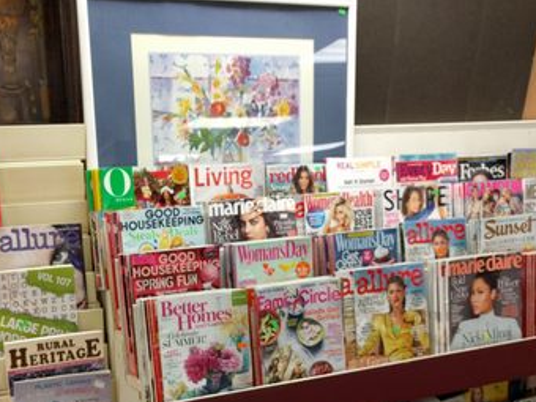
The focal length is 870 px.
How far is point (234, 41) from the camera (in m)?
2.227
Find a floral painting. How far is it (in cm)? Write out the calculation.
Pixel: (223, 100)
Edge pixels: (136, 98), (311, 100)
Apparent size = √((311 − 136)² + (100 − 98)²) = 175 px
Actual size ≈ 45.0 cm
Distance = focal length × actual size / apparent size = 870 × 45.0 / 175 = 223.7 cm
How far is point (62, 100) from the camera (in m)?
2.115
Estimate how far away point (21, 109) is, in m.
2.068
